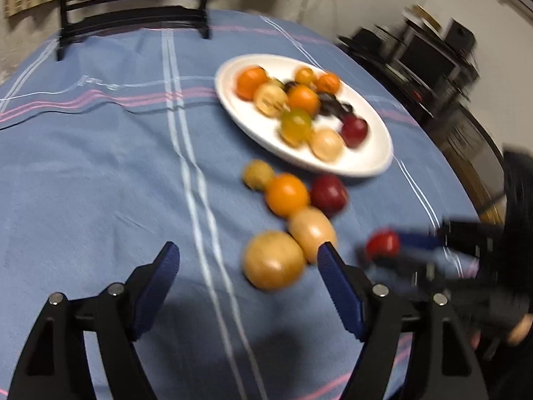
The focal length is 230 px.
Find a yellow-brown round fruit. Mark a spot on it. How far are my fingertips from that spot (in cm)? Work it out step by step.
Where the fingertips would meet: at (246, 243), depth ~ 13.1 cm
Yellow-brown round fruit: at (273, 257), depth ~ 14.5 cm
Ahead = object depth - fingertip depth = 14.5 - 13.1 = 1.4 cm
Right of the fingertips ~ 1.8 cm
Down from the fingertips ~ 1.4 cm
Straight-line distance = sqrt(ahead**2 + right**2 + down**2) = sqrt(1.4**2 + 1.8**2 + 1.4**2) = 2.7 cm
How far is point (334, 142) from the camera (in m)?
0.232
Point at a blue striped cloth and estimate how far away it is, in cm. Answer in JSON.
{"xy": [62, 202], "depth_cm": 15.1}
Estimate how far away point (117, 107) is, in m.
0.216
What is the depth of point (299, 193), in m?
0.185
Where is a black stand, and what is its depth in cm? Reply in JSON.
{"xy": [176, 16], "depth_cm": 40.4}
